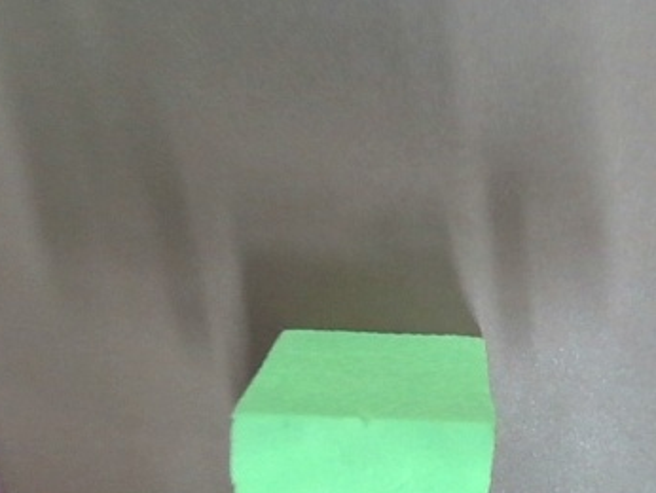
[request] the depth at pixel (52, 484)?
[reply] 24.5 cm
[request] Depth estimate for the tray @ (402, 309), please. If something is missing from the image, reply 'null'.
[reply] null
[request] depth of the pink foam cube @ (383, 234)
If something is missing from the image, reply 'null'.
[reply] null
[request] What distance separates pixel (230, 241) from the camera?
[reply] 22.0 cm
